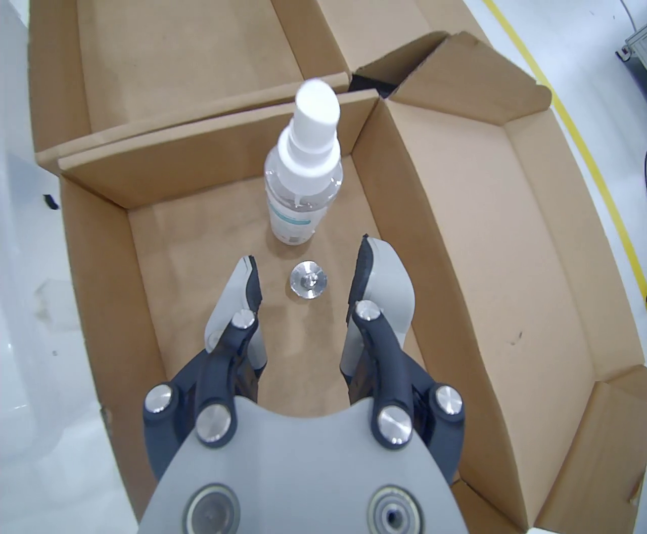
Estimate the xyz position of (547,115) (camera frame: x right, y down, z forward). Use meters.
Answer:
(0.272, -0.169, 0.255)

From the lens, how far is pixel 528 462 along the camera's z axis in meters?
0.144

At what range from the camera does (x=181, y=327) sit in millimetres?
190

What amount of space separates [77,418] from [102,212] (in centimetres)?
16.4

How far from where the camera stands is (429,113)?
0.621 ft

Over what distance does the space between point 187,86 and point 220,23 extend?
0.085 m

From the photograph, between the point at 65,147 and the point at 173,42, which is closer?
the point at 65,147

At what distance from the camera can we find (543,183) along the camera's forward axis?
0.841ft

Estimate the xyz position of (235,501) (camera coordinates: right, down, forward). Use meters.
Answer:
(-0.016, 0.048, 0.045)

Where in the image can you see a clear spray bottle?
(306,167)

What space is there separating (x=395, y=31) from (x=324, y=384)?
0.338m

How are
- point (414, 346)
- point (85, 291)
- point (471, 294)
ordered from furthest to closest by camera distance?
point (414, 346), point (471, 294), point (85, 291)

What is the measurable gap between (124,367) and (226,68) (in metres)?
0.268

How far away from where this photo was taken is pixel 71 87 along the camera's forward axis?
0.603 feet

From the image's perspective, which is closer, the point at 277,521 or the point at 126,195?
the point at 277,521

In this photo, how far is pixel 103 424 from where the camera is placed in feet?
0.389

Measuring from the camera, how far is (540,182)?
0.257 metres

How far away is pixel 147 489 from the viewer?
12.9 cm
